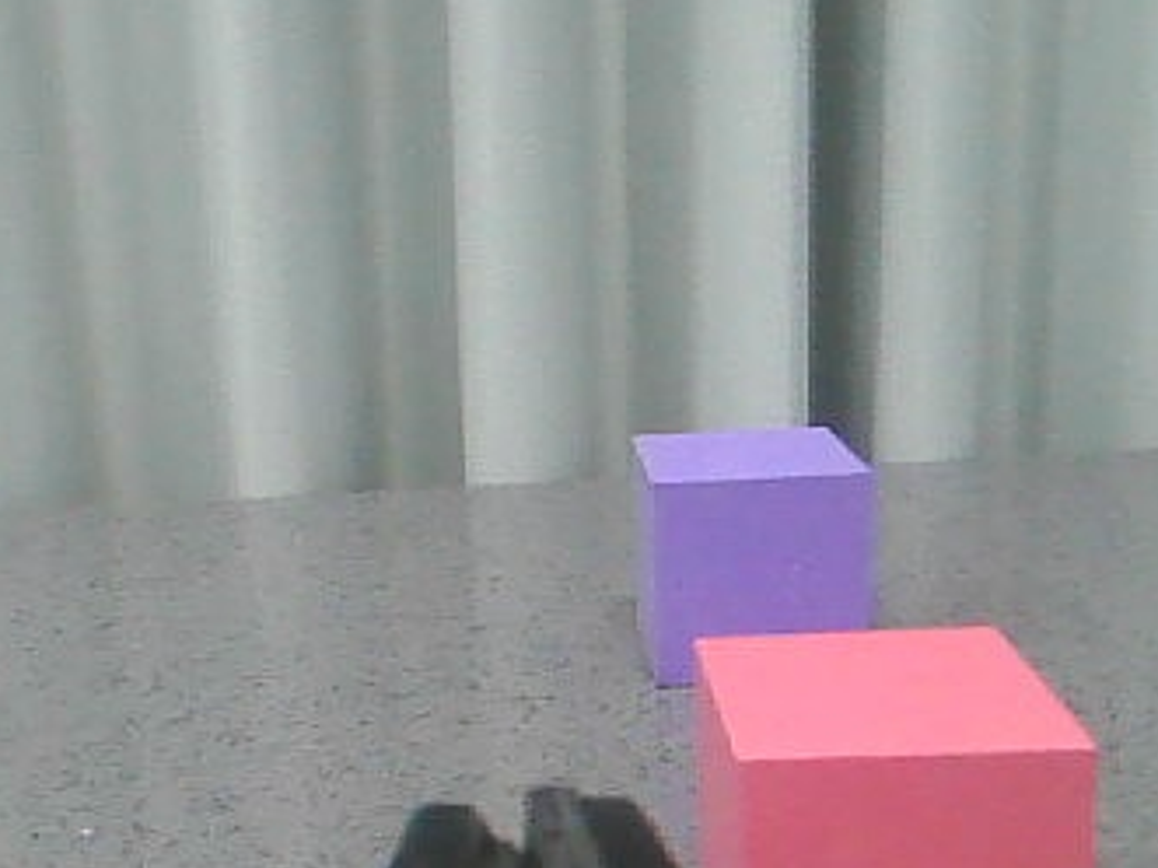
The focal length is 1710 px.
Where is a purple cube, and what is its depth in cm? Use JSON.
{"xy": [760, 512], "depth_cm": 47.3}
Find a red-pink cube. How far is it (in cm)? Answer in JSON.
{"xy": [900, 778], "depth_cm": 28.6}
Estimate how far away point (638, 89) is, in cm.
70.8
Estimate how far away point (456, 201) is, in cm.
70.6
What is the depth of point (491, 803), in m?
0.417
